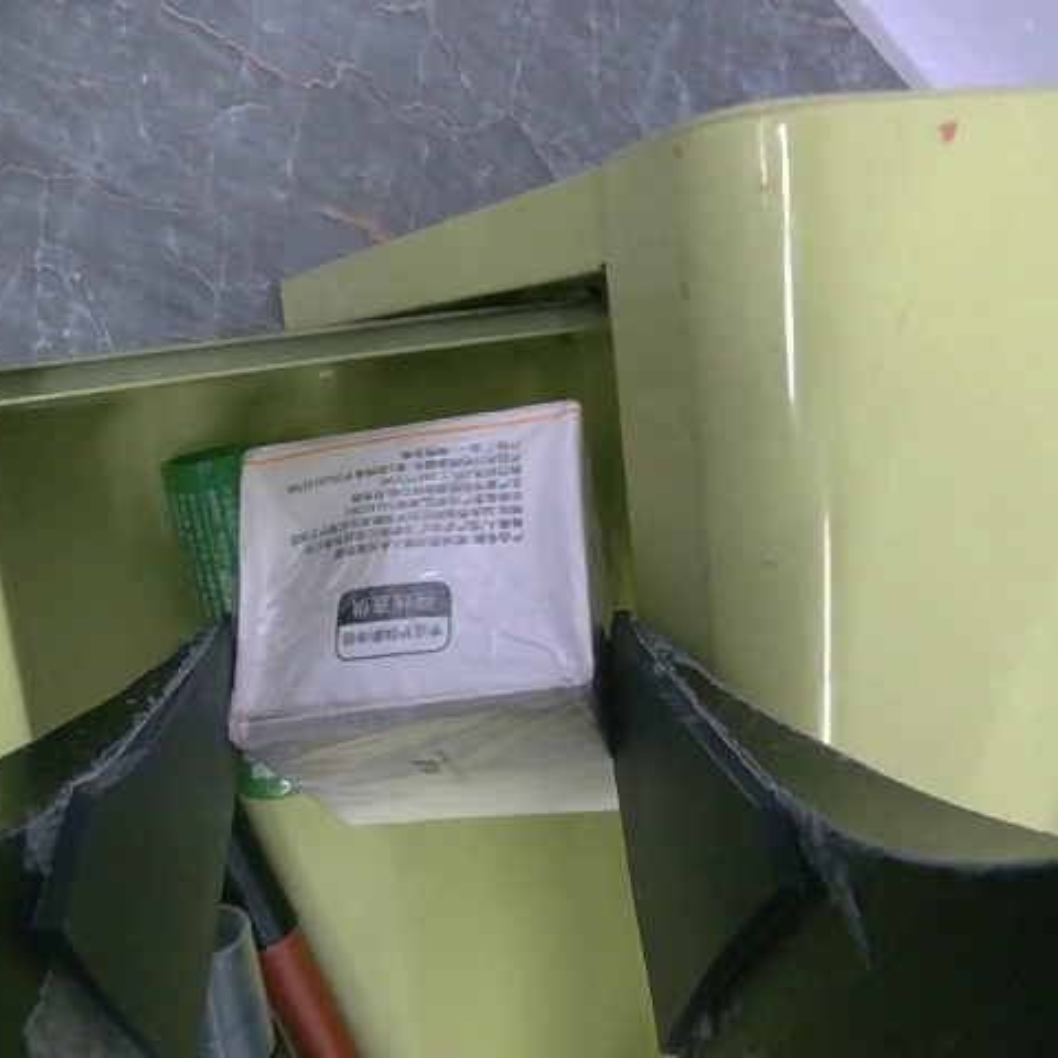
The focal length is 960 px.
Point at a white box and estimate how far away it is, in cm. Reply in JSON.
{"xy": [413, 710], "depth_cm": 12.2}
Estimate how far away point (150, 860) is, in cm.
8.4
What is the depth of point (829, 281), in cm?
11.7
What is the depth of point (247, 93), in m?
0.258
